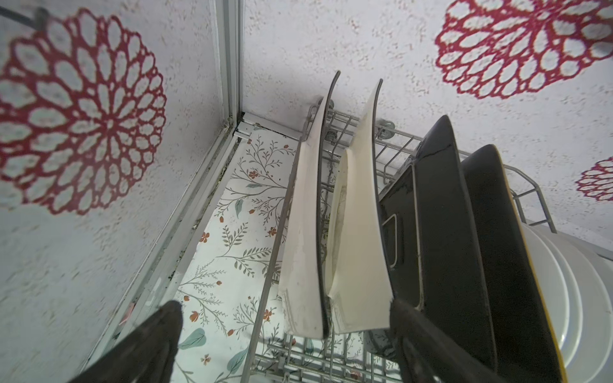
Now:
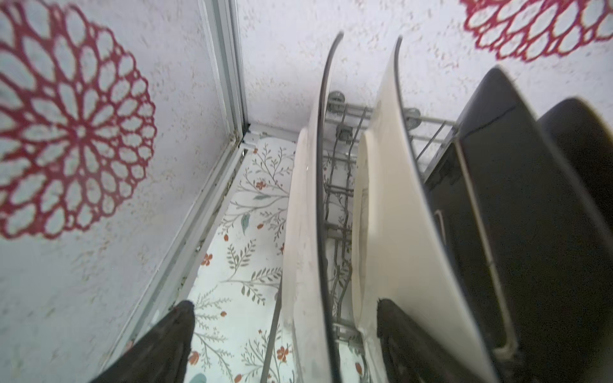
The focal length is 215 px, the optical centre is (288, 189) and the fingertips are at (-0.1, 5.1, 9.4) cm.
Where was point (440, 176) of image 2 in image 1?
[398, 187]
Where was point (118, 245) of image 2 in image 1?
[128, 221]
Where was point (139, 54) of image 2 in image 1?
[158, 53]
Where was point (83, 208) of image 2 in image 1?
[106, 189]
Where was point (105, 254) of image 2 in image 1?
[117, 228]
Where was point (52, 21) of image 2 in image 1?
[98, 31]
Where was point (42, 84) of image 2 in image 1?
[87, 86]
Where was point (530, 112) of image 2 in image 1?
[458, 153]
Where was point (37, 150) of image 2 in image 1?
[79, 141]
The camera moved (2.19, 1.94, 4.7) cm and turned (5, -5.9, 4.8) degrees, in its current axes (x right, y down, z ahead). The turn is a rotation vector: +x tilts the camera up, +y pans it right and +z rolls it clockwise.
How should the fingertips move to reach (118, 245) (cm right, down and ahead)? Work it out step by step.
Match in image 1: (128, 221)
Lens distortion: small
With the camera's turn undone = (128, 221) rotated by (-5, 5.9, -4.8) degrees = (161, 250)
Disparity in x = 161 - 118 = 43 px
Pixels from centre = 161 - 288 = -127 px
Depth = (focal length * move right - pixels from centre * move ahead) / disparity = (215 * 2.19 - (-127) * 4.7) / 43 = (470.85 - (-596.9)) / 43 = 1067.75 / 43 = 24.8 cm
Right of the camera: about -19.5 cm
Down from the camera: about 6.1 cm
From the fingertips = (right, down, depth) - fingertips = (-19.5, 6.1, 24.8) - (-0.1, 5.1, 9.4) = (-19.4, 1.0, 15.4) cm
Between the fingers? no
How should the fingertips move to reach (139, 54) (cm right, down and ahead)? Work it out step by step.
Match in image 1: (158, 53)
Lens distortion: small
With the camera's turn undone = (158, 53) rotated by (-5, 5.9, -4.8) degrees = (183, 94)
Disparity in x = 183 - 139 = 44 px
Pixels from centre = 183 - 288 = -105 px
Depth = (focal length * move right - pixels from centre * move ahead) / disparity = (215 * 2.19 - (-105) * 4.7) / 44 = (470.85 - (-493.5)) / 44 = 964.35 / 44 = 21.9 cm
Right of the camera: about -15.2 cm
Down from the camera: about -13.0 cm
From the fingertips = (right, down, depth) - fingertips = (-15.2, -13.0, 21.9) - (-0.1, 5.1, 9.4) = (-15.1, -18.1, 12.5) cm
Between the fingers? no
